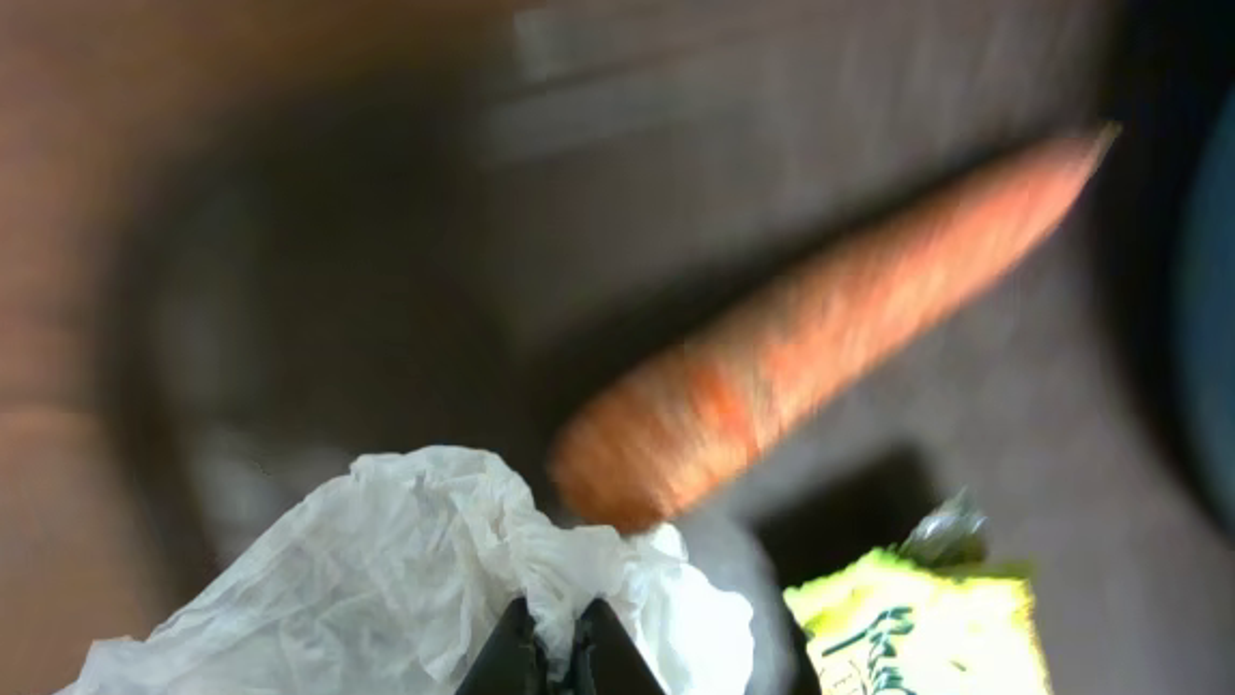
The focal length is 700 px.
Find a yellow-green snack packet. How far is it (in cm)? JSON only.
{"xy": [926, 657], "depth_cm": 14.2}
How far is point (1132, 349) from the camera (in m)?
0.16
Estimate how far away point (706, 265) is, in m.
0.15
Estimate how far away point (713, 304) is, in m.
0.15
